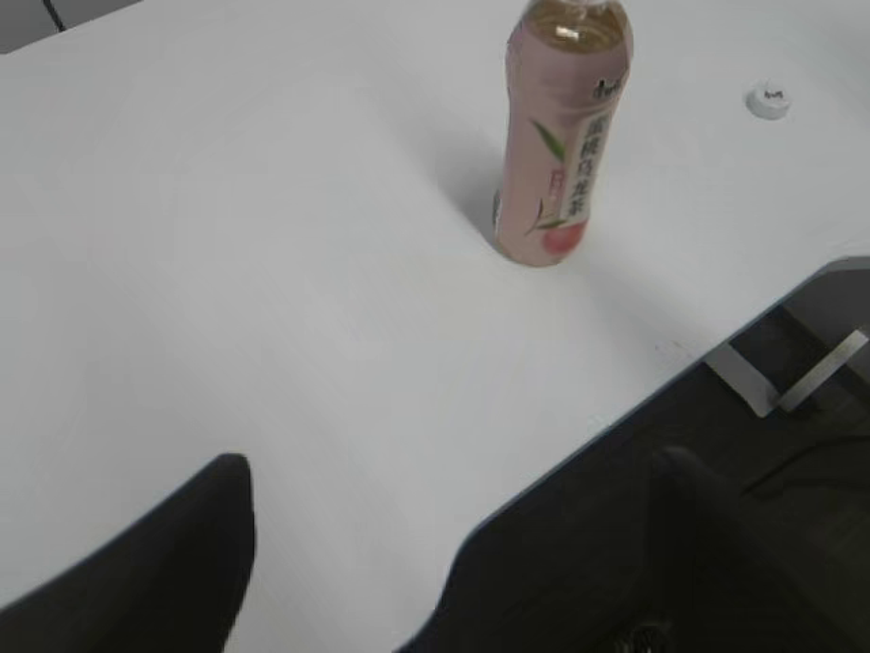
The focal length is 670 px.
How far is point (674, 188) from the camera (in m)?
0.447
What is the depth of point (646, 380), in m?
0.372
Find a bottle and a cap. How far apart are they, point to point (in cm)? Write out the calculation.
Bottle: pixel (560, 136), depth ≈ 32.5 cm
Cap: pixel (768, 102), depth ≈ 47.5 cm
Gap in the image plane ≈ 18.4 cm
Depth gap = 47.5 − 32.5 = 15.0 cm
Straight-line distance = √(gap in the image plane² + depth gap²) = √(18.4² + 15.0²) = 23.7 cm
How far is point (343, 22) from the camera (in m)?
0.556
